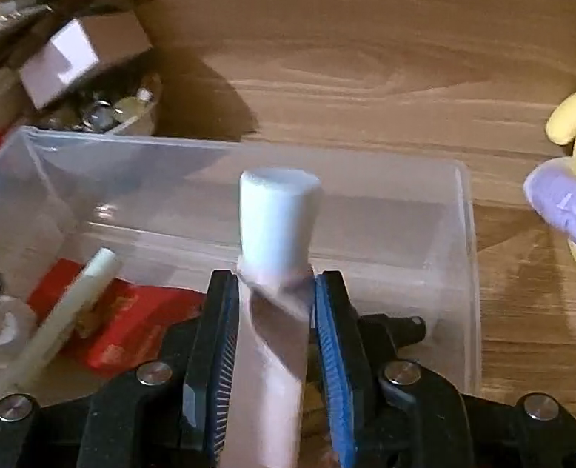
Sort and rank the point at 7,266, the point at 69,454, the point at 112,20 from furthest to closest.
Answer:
the point at 112,20
the point at 7,266
the point at 69,454

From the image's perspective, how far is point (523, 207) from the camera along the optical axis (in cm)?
27.6

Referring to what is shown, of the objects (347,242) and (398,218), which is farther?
(347,242)

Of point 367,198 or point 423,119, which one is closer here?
point 367,198

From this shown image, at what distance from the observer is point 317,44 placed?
29.1 centimetres

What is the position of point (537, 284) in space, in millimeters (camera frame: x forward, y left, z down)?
(235, -143, 33)

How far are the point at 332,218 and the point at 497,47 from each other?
6.27 inches

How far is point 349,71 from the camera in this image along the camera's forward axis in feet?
0.985

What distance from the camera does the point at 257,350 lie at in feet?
0.403

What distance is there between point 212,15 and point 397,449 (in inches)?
11.86

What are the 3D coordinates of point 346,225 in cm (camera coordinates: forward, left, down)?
(24.3, -3.1, -0.4)

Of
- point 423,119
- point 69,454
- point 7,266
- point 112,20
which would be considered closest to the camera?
point 69,454

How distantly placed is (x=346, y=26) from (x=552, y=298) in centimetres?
21.3

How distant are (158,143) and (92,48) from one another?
0.093m

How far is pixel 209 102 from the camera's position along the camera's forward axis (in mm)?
346

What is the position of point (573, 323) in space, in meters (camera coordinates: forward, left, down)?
(0.214, -0.157, 0.054)

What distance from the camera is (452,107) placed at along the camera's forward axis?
0.298 meters

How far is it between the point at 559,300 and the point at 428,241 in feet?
0.287

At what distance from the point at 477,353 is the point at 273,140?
25.7 centimetres

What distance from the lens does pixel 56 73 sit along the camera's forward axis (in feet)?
0.874

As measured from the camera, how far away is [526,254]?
25.0 centimetres

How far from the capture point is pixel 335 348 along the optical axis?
92 mm
